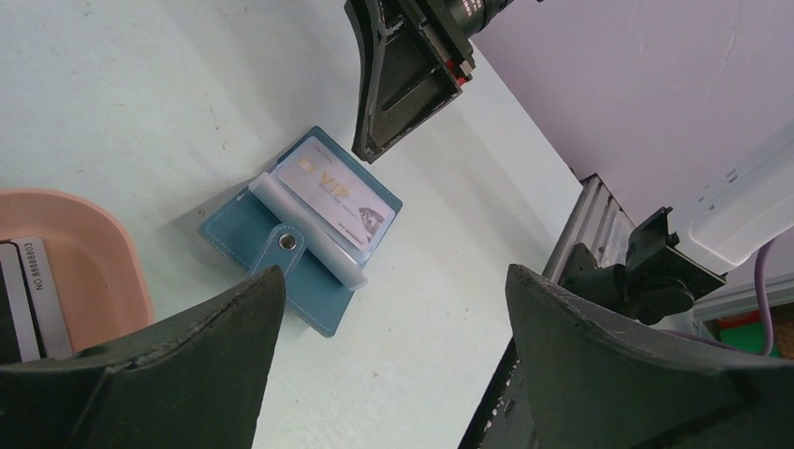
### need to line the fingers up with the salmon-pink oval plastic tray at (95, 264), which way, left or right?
left

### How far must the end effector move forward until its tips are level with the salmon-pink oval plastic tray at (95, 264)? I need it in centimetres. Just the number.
3.7

